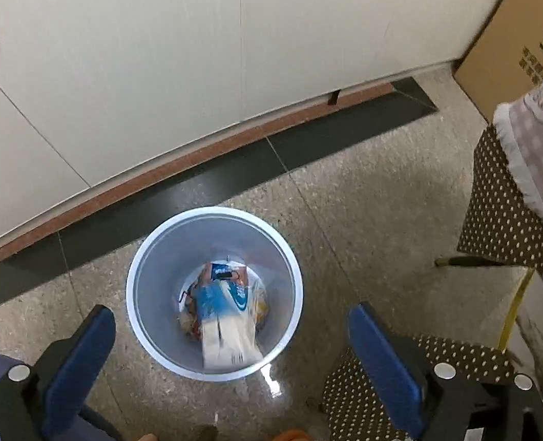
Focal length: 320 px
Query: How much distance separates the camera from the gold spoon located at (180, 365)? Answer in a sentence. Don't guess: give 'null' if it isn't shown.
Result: null
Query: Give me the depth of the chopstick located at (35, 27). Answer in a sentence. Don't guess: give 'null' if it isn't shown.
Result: null
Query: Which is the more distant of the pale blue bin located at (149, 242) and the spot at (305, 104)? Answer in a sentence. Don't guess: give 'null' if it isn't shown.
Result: The spot at (305, 104) is the more distant one.
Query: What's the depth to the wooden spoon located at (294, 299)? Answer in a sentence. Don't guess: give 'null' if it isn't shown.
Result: null
